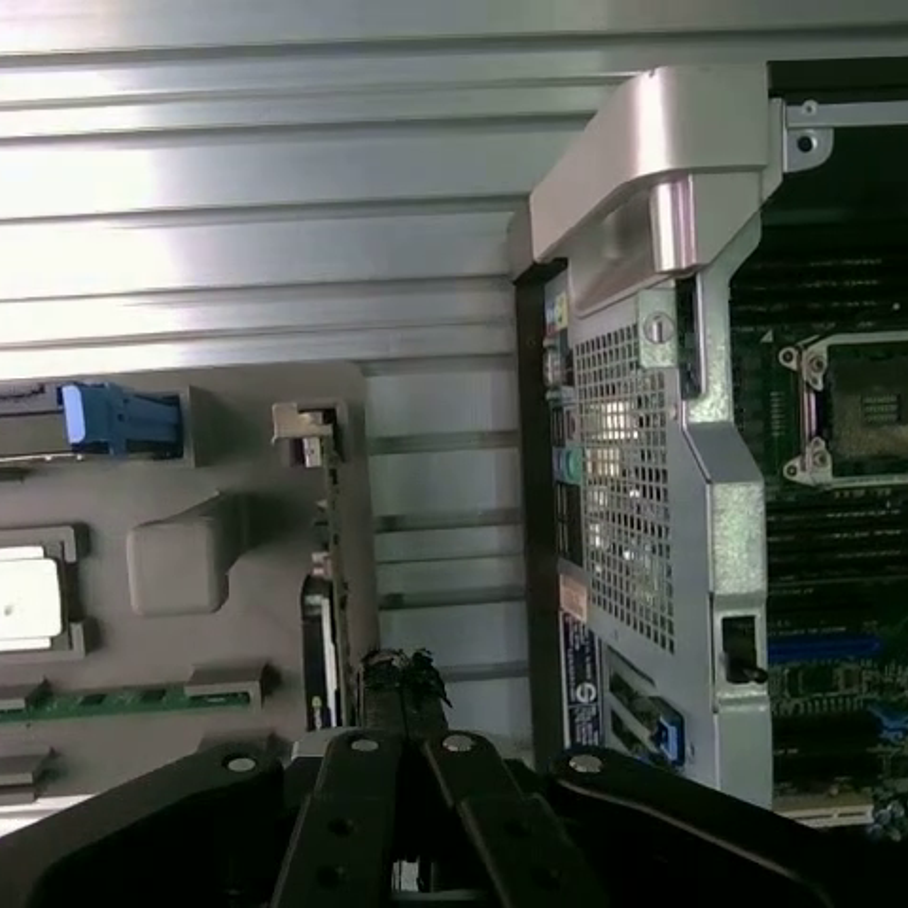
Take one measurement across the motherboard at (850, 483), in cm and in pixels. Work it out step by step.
Actual size ≈ 29.0 cm
Endpoints: (850, 229), (850, 823)
Size in pixels = 823 - 229 = 594 px
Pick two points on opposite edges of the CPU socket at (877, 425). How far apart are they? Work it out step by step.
Actual size ≈ 7.4 cm
Endpoints: (873, 334), (880, 483)
Size in pixels = √((880 - 873)² + (483 - 334)²) = 149 px
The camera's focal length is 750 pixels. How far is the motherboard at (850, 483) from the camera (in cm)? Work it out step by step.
Depth = focal length × actual size / size in pixels = 750 × 29.0 / 594 = 36.6 cm
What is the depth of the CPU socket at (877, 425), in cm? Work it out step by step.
Depth = focal length × actual size / size in pixels = 750 × 7.4 / 149 = 37.2 cm
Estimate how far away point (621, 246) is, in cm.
26.8
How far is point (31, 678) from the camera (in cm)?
36.6
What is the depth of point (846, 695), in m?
0.369
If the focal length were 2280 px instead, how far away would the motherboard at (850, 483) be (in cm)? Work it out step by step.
Depth = focal length × actual size / size in pixels = 2280 × 29.0 / 594 = 111.3 cm
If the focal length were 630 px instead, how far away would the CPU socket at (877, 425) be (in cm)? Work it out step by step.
Depth = focal length × actual size / size in pixels = 630 × 7.4 / 149 = 31.3 cm
